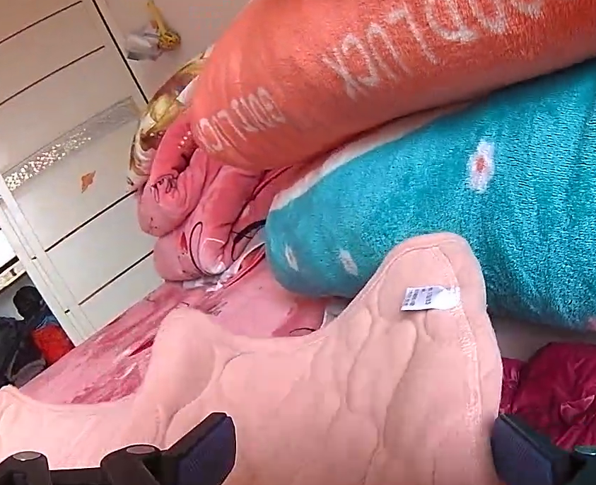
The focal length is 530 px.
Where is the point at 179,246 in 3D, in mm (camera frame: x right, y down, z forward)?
(-246, 5, 1080)

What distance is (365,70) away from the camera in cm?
28.8

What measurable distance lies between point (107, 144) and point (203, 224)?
59.28 inches

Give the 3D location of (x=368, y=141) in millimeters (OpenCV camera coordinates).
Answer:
(47, -70, 358)

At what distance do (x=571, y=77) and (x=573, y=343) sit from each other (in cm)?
13.7

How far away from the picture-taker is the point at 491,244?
9.65 inches

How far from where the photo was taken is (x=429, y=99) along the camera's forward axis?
288 mm

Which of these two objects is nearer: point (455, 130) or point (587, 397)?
point (587, 397)

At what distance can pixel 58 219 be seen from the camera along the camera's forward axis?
2.150m

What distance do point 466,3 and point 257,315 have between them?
0.549 m

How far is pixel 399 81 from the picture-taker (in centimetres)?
28.1

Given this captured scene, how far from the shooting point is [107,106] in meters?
2.236

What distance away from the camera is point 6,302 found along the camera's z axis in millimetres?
2188

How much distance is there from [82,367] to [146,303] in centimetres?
30.4

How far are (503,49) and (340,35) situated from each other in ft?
0.353

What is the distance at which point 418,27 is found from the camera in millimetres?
241

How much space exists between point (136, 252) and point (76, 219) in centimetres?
31.5

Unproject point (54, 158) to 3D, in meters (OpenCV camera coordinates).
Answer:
(-1.081, -0.393, 2.141)

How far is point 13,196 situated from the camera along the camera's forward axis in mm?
2064
